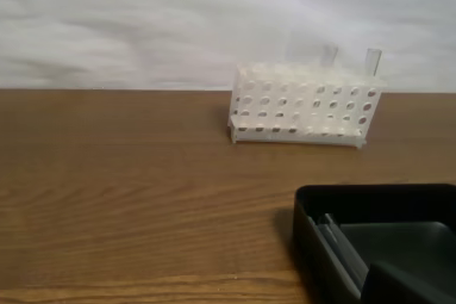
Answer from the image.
Prompt: Which direction, left or right, aligns the end effector with the black tray at (426, 229)? Tell me briefly.
Response: Pretty sure it's right.

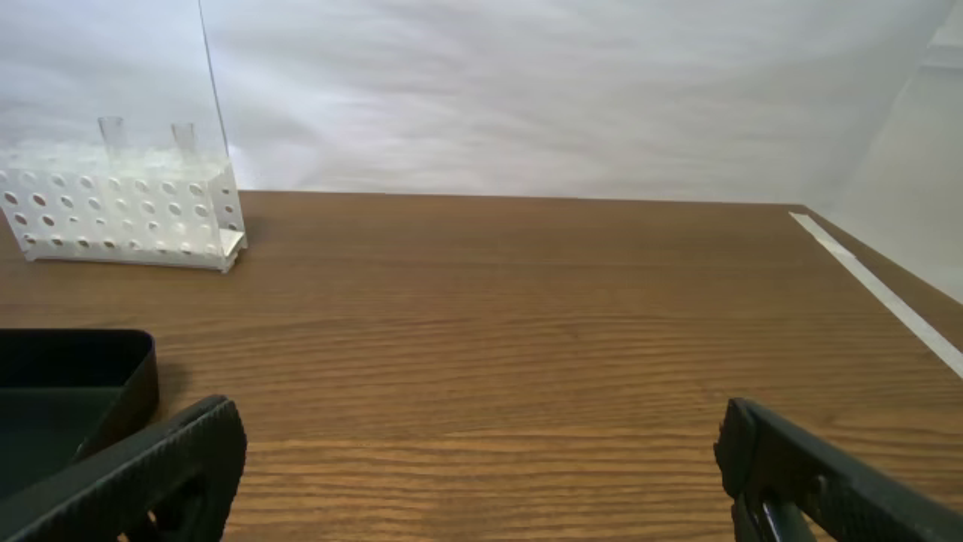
Prompt: Which direction, left or right, aligns the end effector with the black tray at (78, 374)? Tell me briefly.
Response: Pretty sure it's left.

